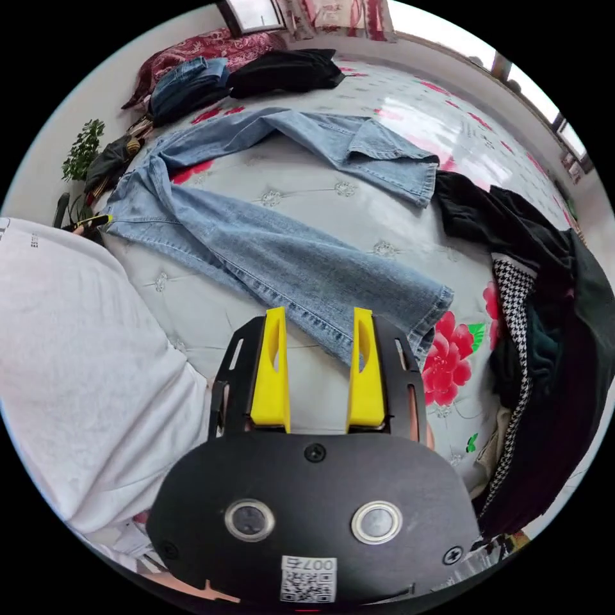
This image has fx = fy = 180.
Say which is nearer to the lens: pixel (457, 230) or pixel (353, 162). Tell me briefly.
Weighing pixel (457, 230) against pixel (353, 162) for camera distance, the nearer is pixel (457, 230).
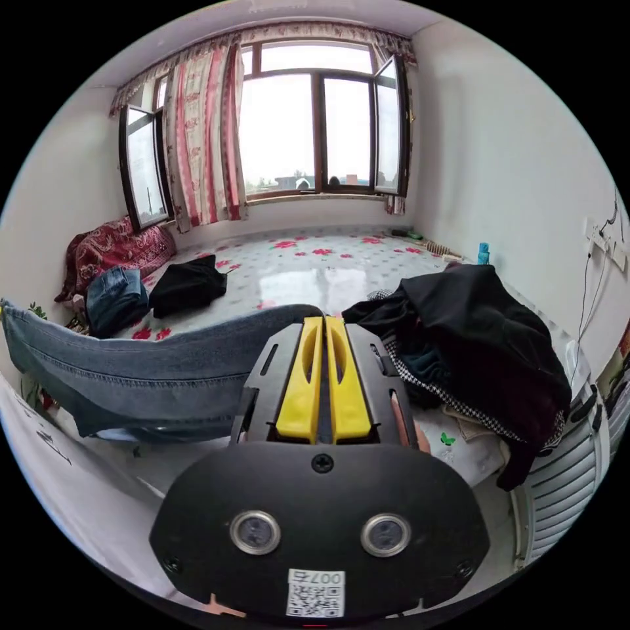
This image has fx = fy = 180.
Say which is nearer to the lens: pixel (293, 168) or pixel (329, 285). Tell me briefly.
Weighing pixel (293, 168) against pixel (329, 285) for camera distance, the nearer is pixel (329, 285).
